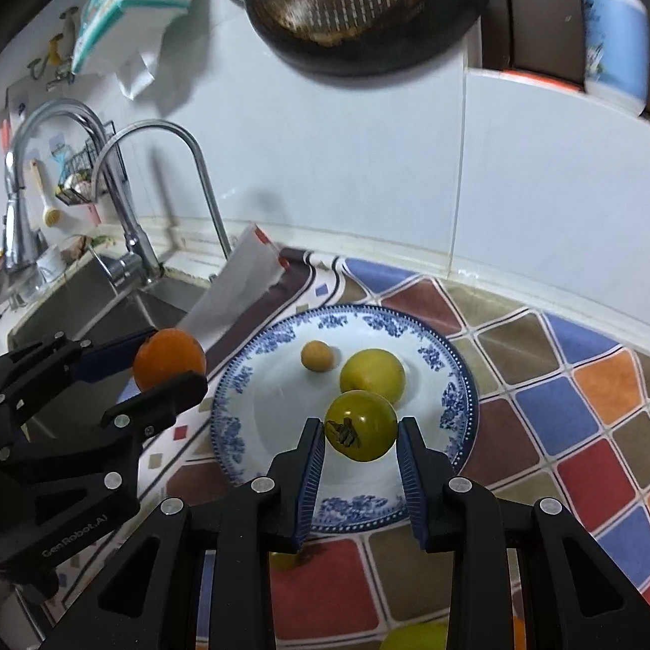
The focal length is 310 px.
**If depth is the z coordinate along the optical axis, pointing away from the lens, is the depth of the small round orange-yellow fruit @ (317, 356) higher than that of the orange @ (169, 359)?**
yes

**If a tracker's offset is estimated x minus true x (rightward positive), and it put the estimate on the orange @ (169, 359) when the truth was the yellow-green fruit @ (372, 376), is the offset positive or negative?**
negative

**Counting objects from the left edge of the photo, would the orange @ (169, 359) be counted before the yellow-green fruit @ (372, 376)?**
yes

